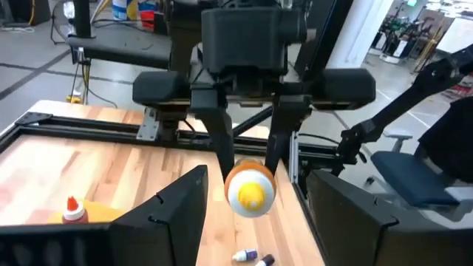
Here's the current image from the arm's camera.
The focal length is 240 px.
Which way, and how far, should the hand shift sideways to be centered on the red bottle? Answer: 267 millimetres left.
Distance from the jaw tips to the red bottle along the approach axis? Answer: Around 209 millimetres.
